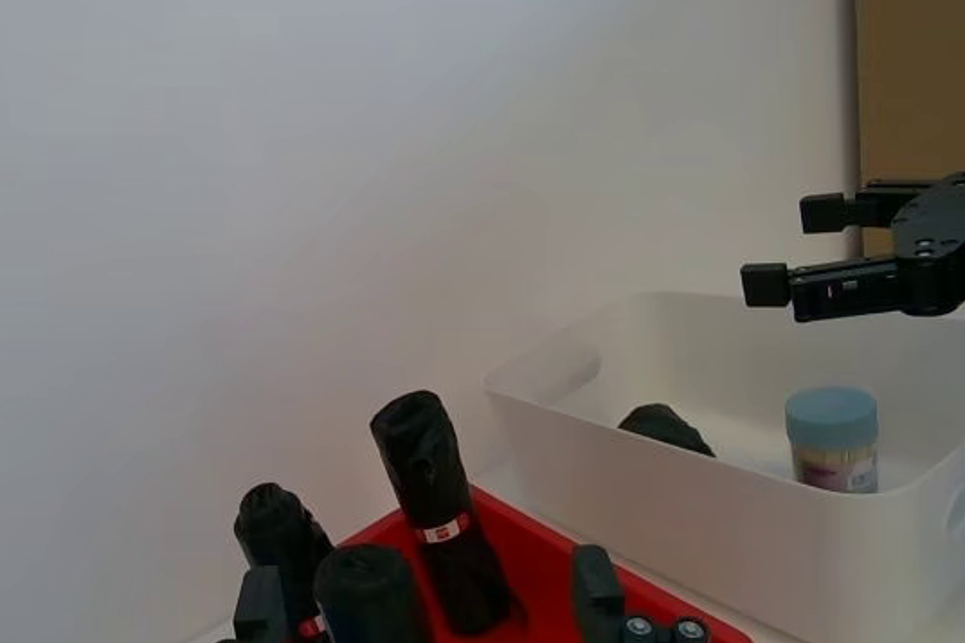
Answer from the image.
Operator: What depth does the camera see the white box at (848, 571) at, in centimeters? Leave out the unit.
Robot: 33.1
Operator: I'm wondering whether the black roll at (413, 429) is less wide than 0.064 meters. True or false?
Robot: true
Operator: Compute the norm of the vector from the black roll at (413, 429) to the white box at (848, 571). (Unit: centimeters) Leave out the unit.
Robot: 22.2
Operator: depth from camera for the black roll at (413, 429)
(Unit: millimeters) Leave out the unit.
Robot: 394
